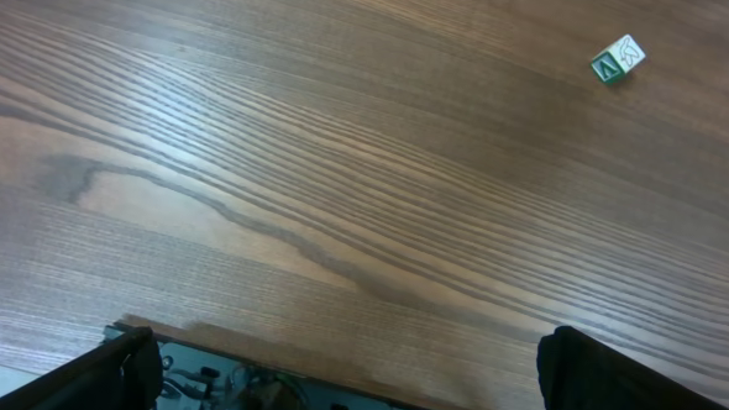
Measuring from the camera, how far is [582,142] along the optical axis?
41.3cm

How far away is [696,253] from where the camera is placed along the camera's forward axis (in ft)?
1.366

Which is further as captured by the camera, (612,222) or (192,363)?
(612,222)

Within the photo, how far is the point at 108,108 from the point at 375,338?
1.052ft

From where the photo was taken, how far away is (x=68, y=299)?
1.104 ft

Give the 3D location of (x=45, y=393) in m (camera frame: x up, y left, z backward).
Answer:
(-0.030, 0.051, -0.063)

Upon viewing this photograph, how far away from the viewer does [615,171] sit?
0.415 meters

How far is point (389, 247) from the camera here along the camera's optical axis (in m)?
0.377

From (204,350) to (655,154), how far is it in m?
0.484

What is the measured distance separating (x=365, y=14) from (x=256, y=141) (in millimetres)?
167

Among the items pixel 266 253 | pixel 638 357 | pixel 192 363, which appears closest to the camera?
pixel 192 363

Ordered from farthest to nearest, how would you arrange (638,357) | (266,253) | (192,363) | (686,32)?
(686,32)
(638,357)
(266,253)
(192,363)

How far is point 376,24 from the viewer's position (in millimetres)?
399

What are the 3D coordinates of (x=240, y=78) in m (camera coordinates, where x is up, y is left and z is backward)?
(0.119, 0.117, -0.376)

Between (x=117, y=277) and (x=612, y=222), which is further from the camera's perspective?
(x=612, y=222)

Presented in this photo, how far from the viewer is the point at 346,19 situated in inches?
15.58

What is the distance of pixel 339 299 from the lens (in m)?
0.366

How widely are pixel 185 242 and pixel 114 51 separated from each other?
18.9 centimetres

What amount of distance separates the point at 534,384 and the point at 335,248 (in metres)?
0.229

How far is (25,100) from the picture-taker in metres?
0.348

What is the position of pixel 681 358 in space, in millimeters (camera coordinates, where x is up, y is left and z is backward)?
(-154, -317, -402)

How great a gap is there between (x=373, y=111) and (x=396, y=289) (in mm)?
171

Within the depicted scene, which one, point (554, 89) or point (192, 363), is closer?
point (192, 363)
